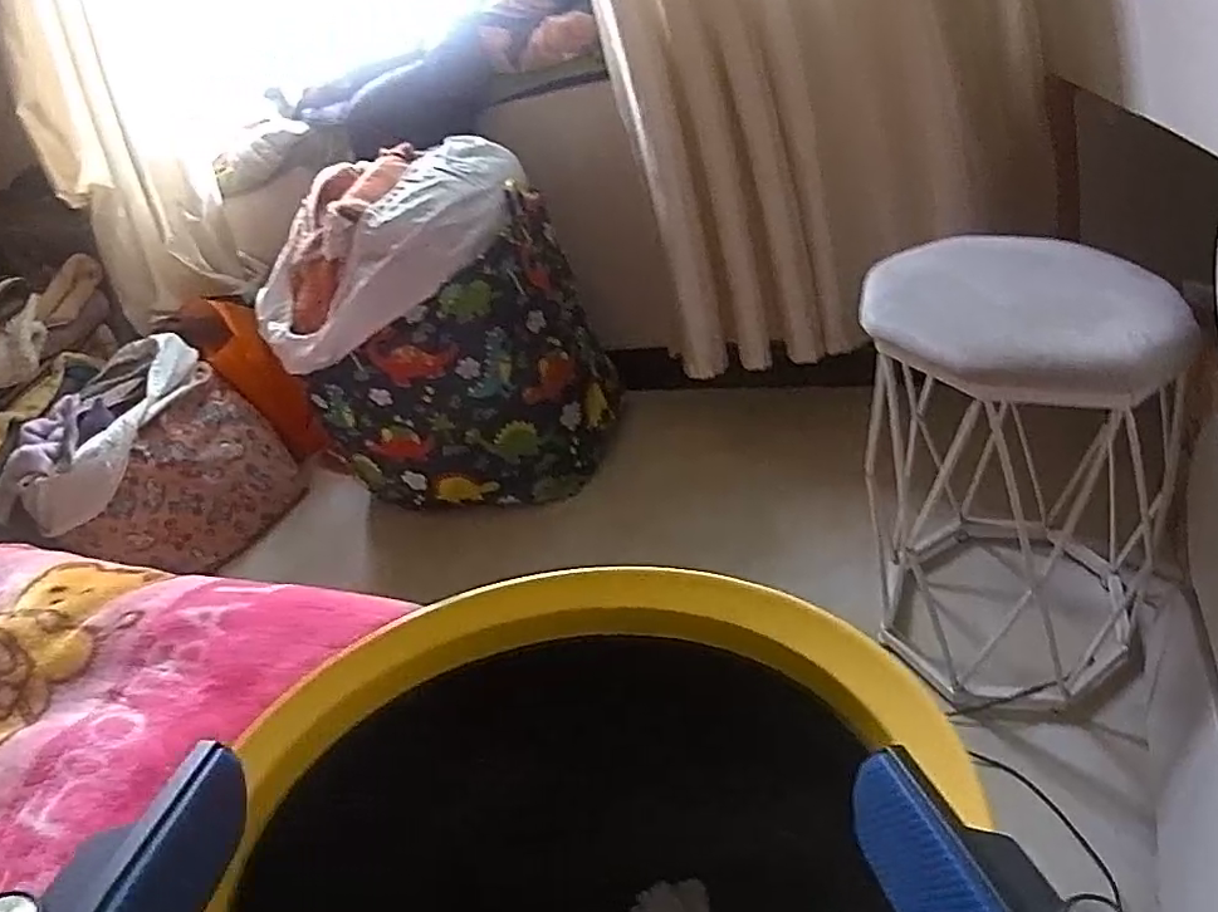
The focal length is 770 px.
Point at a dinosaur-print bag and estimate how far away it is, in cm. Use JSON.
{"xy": [490, 393], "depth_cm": 120.7}
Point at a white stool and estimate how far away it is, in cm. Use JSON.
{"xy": [1007, 325], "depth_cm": 56.4}
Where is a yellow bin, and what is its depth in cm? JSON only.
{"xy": [483, 779], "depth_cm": 33.4}
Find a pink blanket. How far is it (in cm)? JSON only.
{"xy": [1, 700], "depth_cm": 40.2}
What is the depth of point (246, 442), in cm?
153.5
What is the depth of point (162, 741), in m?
0.34
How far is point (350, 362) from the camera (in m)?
1.19
